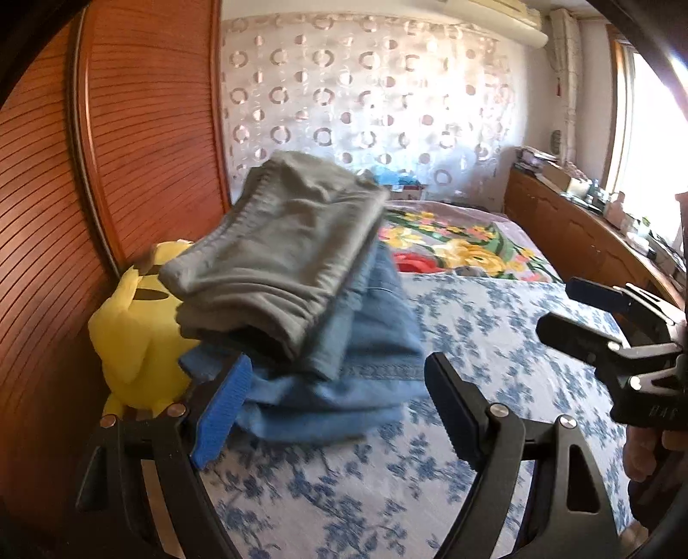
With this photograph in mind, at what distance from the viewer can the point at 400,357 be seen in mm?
200

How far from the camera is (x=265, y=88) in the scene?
4.931ft

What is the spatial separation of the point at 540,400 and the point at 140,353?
1.933 feet

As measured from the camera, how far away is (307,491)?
172 mm

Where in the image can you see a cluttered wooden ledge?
(581, 215)

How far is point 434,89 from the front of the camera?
1.46 meters

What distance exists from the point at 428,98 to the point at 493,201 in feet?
3.41

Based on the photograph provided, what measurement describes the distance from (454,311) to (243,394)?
315 mm

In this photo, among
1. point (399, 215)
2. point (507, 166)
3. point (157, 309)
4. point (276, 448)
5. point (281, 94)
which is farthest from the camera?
point (507, 166)

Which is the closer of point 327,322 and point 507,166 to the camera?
point 327,322

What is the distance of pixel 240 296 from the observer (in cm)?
14.7

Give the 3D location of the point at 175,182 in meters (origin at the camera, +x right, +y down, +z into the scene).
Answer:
(-0.541, -0.356, 0.715)

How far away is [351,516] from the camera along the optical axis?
0.15 metres

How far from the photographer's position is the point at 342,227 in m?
0.22

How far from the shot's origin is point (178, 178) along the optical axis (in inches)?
28.45

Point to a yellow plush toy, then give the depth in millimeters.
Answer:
[133,340], 356 millimeters

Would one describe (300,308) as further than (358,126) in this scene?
No

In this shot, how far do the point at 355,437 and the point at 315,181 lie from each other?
0.25 m

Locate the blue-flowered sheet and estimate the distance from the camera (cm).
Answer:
(473,344), 29.7 cm

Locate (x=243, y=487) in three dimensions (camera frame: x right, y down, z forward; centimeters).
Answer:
(-8.0, 16.9, 16.9)
